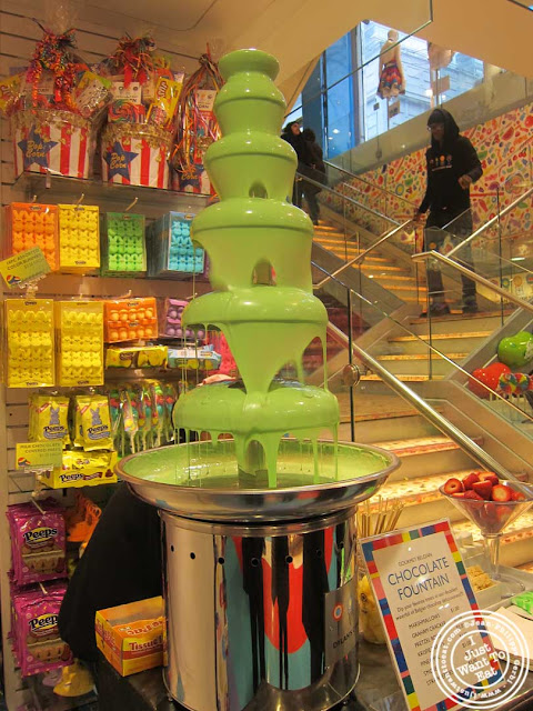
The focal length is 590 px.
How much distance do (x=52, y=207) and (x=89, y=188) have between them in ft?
0.86

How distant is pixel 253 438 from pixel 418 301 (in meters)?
5.38

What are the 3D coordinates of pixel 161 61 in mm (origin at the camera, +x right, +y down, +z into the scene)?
(-494, -1381, 2783)

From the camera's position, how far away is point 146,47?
2693 mm

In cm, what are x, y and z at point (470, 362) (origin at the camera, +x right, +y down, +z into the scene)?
(165, 6, 479)

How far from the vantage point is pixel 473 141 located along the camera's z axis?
9.16m

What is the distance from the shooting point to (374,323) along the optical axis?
14.8 ft

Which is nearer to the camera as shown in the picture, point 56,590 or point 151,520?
point 151,520

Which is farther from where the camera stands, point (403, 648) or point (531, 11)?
point (531, 11)

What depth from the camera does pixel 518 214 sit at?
6207 mm

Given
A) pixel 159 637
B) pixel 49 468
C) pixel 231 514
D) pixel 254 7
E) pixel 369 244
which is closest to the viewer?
pixel 231 514

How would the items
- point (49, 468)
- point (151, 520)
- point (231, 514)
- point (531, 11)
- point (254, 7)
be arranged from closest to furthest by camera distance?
point (231, 514)
point (151, 520)
point (49, 468)
point (254, 7)
point (531, 11)

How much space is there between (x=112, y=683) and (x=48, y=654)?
1.65 metres

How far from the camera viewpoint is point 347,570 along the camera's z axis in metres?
1.03

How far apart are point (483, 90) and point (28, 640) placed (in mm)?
9354

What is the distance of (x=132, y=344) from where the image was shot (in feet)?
9.10

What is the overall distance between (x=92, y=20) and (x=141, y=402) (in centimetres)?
192

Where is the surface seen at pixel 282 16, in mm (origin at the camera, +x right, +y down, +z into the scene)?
(84, -1776, 3098)

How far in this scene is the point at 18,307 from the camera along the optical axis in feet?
8.08

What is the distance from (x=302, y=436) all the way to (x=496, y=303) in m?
4.66

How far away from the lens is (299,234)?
44.1 inches

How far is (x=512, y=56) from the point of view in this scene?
14.4ft
